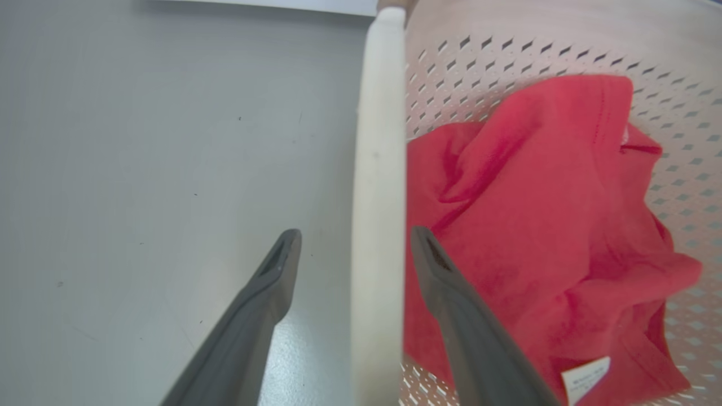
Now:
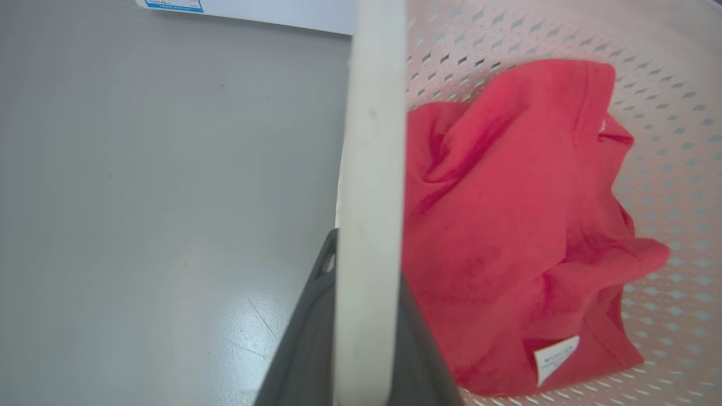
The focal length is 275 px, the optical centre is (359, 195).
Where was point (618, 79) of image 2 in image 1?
[638, 90]
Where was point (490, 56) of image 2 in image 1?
[503, 78]
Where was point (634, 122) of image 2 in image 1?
[662, 132]
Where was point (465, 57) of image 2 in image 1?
[478, 80]
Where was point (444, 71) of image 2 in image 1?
[458, 94]
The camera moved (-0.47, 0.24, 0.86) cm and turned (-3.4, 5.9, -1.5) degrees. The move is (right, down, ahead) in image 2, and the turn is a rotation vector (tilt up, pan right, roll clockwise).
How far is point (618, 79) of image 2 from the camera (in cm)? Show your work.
In image 1: (638, 90)
Lens distortion: too large to triangulate
Depth by eye ≈ 16.6 cm
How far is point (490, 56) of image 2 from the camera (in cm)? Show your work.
In image 1: (503, 78)
Lens distortion: small
Without the rotation = (503, 78) rotated by (3.4, -5.9, 1.5) degrees = (475, 68)
Parallax in x = 475 - 490 = -15 px
Pixels from centre = 475 - 359 = 116 px
Depth = (focal length * move right - pixels from centre * move ahead) / parallax = (275 * (-0.47) - 116 * 0.86) / (-15) = (-129.25 - 99.76) / (-15) = -229.01 / (-15) = 15.3 cm
